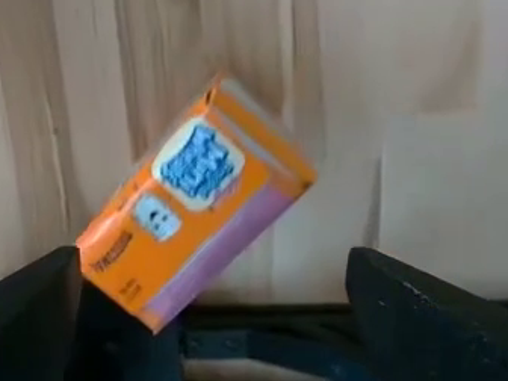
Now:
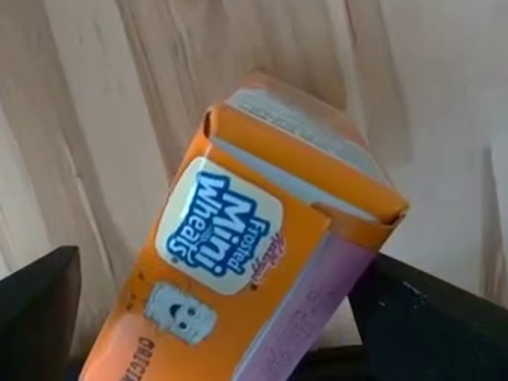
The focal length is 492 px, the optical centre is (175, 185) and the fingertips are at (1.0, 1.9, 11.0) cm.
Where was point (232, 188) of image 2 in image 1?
[215, 140]
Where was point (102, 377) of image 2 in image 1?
[86, 255]
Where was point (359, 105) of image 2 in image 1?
[292, 111]
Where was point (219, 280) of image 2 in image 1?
[190, 200]
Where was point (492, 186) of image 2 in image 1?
[378, 191]
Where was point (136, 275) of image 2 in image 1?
[131, 187]
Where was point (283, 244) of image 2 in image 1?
[238, 184]
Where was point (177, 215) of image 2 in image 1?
[173, 151]
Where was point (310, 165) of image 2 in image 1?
[267, 136]
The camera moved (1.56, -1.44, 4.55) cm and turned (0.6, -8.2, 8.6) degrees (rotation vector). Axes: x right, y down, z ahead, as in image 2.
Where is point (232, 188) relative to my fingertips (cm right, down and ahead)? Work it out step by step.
Same point in image 1: (215, 140)
Lens distortion: small
Without the rotation = (215, 140) rotated by (-0.6, 8.2, -8.6) degrees = (280, 133)
Parallax in y = 133 − 188 = -55 px
Pixels from centre = 133 − 185 = -52 px
Depth = (focal length × move down − pixels from centre × move ahead) ÷ parallax = (492 × (-1.44) − (-52) × 4.55) ÷ (-55) = (-708.48 − (-236.6)) ÷ (-55) = -471.88 ÷ (-55) = 8.6 cm
Right of the camera = (x − centre x) × depth ÷ focal length = (232 − 175) × 8.6 ÷ 492 = 1.0 cm
Down from the camera = (y − centre y) × depth ÷ focal length = (188 − 185) × 8.6 ÷ 492 = 0.1 cm
From the fingertips = (right, down, depth) − fingertips = (1.0, 0.1, 8.6) − (1.0, 1.9, 11.0) = (0.0, -1.8, -2.4) cm
Between the fingers? no
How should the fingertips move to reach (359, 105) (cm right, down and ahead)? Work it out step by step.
Same point in image 1: (292, 111)
Lens distortion: small, but the parallax is too slight for a reliable depth
Depth ≈ 20.0 cm
Right of the camera = (x − centre x) × depth ÷ focal length = (359 − 175) × 20.0 ÷ 492 = 7.5 cm
Down from the camera = (y − centre y) × depth ÷ focal length = (105 − 185) × 20.0 ÷ 492 = -3.3 cm
From the fingertips = (right, down, depth) − fingertips = (7.5, -3.3, 20.0) − (1.0, 1.9, 11.0) = (6.5, -5.2, 9.0) cm
Between the fingers? no
